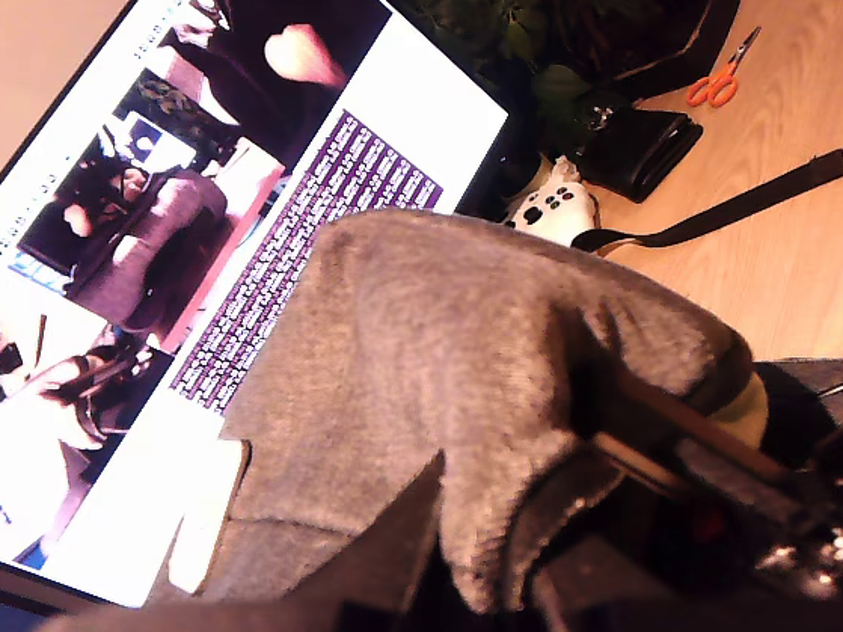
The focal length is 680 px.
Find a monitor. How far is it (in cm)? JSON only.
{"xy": [257, 101], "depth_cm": 55.3}
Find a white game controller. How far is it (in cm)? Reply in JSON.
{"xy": [558, 210], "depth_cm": 67.2}
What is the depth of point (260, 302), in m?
0.563
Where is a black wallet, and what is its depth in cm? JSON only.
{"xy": [632, 150], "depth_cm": 66.5}
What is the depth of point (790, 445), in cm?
16.0
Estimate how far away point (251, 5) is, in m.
0.548
